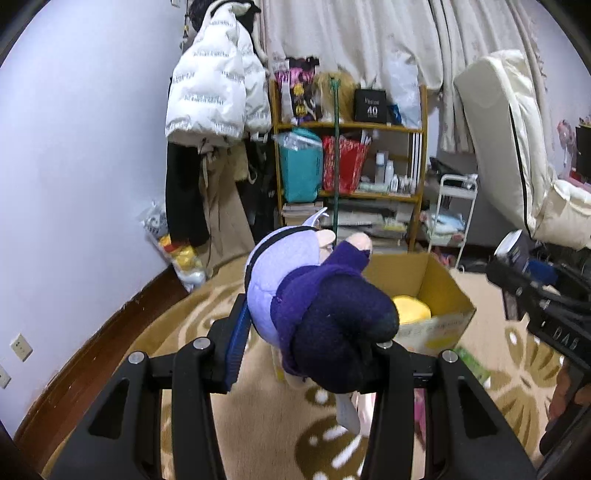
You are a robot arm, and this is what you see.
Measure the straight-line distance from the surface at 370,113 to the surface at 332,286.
101.2 cm
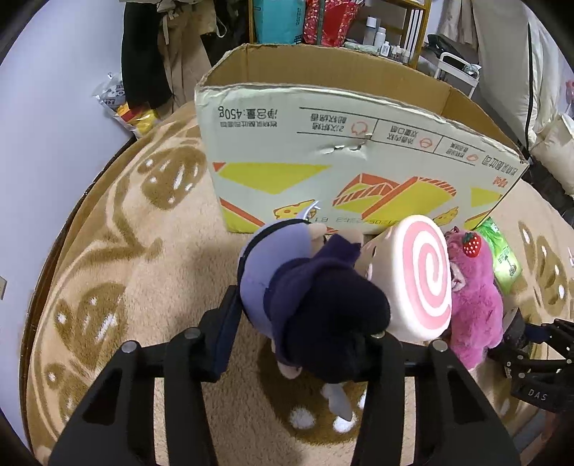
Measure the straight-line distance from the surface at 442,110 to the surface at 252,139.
25.3 cm
